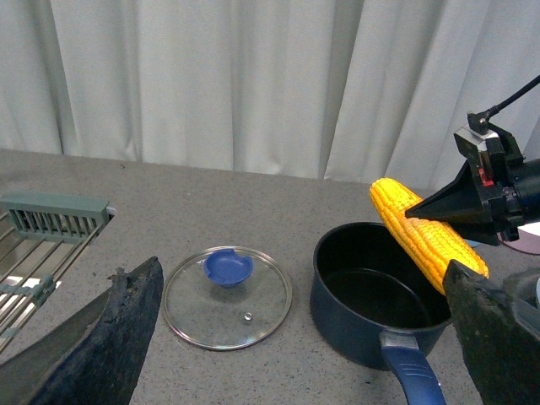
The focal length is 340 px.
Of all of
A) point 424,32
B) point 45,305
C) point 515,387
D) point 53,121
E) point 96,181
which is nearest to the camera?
point 515,387

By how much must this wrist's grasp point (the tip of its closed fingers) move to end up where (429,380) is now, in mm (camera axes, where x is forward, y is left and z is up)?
(174, -121, -123)

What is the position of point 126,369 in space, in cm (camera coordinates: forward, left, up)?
(7.9, 3.4, -3.8)

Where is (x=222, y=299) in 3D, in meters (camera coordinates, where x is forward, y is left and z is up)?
(0.439, 0.062, -0.118)

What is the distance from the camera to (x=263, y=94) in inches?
25.51

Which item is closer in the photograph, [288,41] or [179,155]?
[288,41]

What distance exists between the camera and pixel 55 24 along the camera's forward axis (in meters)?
0.59

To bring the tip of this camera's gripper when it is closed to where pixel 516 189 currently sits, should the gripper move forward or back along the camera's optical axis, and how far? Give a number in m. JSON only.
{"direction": "forward", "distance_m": 0.147}

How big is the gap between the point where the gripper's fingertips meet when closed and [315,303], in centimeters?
30.9

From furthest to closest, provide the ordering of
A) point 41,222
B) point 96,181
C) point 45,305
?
point 96,181, point 41,222, point 45,305

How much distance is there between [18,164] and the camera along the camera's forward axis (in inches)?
27.97

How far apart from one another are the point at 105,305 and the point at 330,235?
0.37 metres

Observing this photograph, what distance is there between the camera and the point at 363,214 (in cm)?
63.0

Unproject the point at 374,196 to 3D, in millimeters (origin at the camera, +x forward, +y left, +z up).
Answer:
(357, -111, 13)

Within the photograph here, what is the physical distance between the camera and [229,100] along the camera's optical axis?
2.135ft

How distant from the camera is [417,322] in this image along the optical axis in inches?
16.45

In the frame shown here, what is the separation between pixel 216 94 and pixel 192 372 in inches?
19.24

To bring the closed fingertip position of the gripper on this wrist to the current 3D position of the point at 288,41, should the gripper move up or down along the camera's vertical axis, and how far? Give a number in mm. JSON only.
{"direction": "up", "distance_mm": 309}

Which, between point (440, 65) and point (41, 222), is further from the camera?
point (41, 222)

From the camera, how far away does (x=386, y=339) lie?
31.8 cm

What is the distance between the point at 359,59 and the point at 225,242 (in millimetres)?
389

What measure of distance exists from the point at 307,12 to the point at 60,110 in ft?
1.81

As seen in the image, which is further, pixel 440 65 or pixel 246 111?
pixel 246 111

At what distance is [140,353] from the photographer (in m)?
0.09

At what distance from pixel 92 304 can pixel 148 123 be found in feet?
2.24

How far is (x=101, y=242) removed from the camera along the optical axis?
52.6cm

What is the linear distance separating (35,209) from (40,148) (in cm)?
23.1
